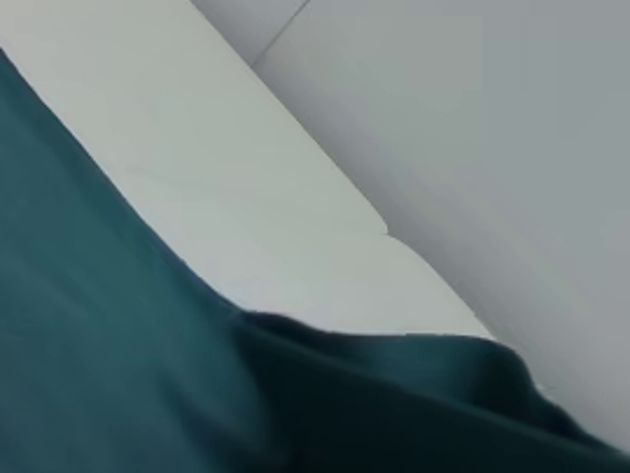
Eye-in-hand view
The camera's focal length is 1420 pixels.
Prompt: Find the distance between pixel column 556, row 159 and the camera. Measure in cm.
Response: 90.7cm

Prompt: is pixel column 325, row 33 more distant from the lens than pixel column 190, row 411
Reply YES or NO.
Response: YES

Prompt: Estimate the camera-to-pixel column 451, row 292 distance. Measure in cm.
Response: 89.6cm

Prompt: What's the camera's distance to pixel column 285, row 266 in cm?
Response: 70.4cm

